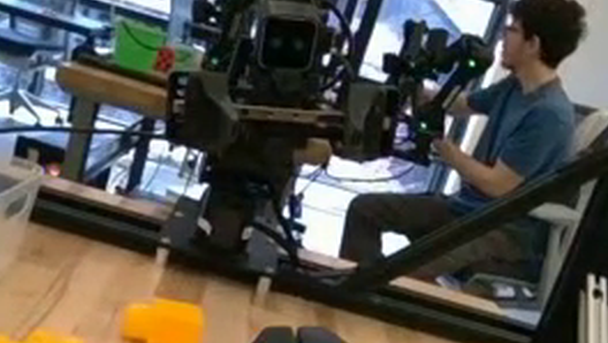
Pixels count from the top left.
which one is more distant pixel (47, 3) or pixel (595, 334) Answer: pixel (47, 3)
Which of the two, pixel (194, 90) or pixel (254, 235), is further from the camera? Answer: pixel (254, 235)
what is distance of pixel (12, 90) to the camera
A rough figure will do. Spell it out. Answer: one hundred fifty-seven inches
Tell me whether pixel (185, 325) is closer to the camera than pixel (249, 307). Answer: yes
